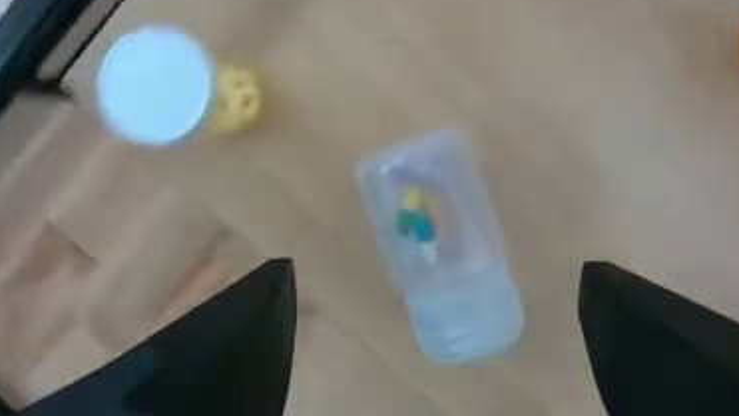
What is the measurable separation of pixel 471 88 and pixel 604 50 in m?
0.04

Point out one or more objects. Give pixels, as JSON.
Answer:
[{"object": "clear bottle", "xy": [441, 243]}]

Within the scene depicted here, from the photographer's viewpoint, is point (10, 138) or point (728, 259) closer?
point (728, 259)

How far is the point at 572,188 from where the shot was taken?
0.20 meters

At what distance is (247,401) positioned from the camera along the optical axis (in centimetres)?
8.1

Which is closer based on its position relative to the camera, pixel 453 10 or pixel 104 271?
pixel 453 10

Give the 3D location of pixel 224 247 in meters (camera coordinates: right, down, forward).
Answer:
(-0.080, 0.022, 0.359)

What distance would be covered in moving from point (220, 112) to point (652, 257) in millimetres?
140

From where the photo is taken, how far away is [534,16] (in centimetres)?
19.3

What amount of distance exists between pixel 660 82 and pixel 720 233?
5.0 cm

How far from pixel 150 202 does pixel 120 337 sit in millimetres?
79

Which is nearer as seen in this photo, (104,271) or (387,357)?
(387,357)

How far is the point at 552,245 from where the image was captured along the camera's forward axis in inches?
7.93

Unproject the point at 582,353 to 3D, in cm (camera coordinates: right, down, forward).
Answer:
(6.7, 4.6, 20.5)

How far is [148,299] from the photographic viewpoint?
14.38 inches

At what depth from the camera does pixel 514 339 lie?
20.6cm

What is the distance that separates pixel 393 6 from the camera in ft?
0.64

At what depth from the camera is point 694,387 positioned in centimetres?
7.4
